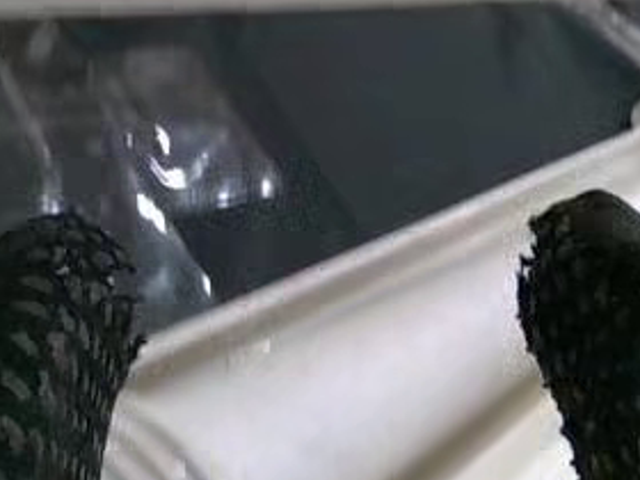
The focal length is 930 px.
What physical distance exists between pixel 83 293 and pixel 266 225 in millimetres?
186

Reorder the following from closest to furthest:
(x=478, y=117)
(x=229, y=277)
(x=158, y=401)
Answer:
1. (x=158, y=401)
2. (x=229, y=277)
3. (x=478, y=117)

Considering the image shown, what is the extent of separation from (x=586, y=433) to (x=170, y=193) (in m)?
0.182

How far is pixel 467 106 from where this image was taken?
1.290 feet

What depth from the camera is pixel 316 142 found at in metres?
0.314

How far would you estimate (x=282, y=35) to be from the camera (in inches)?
13.50

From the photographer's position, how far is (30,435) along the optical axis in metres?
0.069

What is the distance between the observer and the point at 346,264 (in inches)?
8.49

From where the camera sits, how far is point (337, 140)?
0.323 meters

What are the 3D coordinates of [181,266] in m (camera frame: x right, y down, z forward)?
(-0.037, 0.007, 0.244)

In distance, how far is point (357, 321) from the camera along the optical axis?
204 millimetres

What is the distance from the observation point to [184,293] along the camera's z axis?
0.781ft

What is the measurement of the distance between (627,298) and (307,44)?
0.279 m

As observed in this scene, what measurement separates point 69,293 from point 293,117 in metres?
0.235

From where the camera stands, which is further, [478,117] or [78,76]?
[478,117]

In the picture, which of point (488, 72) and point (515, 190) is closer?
point (515, 190)

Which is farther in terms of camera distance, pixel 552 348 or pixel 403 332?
pixel 403 332

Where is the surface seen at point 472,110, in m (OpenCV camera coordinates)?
(0.064, -0.056, 0.394)

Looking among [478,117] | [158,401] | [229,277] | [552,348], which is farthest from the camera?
[478,117]

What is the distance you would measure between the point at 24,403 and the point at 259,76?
0.257m

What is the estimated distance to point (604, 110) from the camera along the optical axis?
476 mm

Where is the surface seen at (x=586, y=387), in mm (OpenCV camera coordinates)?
(25, 14, 91)

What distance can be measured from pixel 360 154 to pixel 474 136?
75 millimetres
